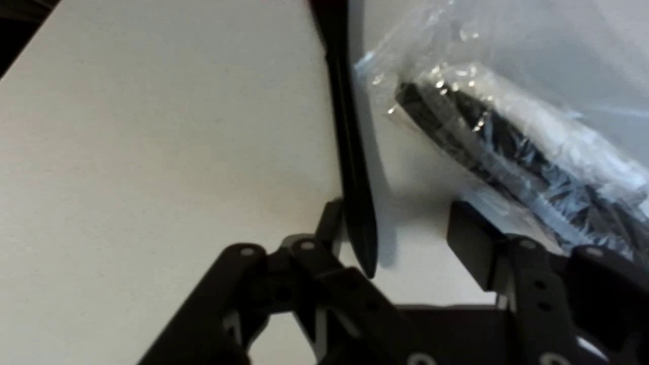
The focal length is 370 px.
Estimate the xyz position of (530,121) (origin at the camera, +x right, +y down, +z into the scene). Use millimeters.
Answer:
(73, -22, 134)

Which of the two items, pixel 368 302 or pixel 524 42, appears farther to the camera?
pixel 524 42

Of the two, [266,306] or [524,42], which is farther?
[524,42]

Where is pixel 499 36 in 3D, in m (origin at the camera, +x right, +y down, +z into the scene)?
(0.069, -0.059, 0.149)

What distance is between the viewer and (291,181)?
0.545 ft

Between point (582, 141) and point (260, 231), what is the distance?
134mm

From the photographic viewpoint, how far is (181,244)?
0.17 metres

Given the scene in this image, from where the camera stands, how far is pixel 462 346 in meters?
0.08

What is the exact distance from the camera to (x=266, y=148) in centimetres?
16.1

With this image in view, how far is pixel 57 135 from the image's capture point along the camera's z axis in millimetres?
155

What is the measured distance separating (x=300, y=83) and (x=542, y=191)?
0.10 meters

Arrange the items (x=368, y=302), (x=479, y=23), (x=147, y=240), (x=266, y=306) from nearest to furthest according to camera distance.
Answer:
1. (x=368, y=302)
2. (x=266, y=306)
3. (x=479, y=23)
4. (x=147, y=240)

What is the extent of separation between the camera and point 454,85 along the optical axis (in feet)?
0.45

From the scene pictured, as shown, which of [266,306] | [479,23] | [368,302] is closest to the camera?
[368,302]

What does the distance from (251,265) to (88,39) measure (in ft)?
0.37

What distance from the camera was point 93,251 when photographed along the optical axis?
0.571 feet

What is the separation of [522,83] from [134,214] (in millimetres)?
178

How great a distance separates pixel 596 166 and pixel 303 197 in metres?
0.11

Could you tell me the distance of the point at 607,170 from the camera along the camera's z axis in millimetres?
136

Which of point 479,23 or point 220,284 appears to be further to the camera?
point 479,23

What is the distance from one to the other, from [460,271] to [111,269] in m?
0.17

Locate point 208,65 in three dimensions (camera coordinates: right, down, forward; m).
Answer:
(-0.048, -0.047, 0.149)

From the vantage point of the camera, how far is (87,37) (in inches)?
5.66
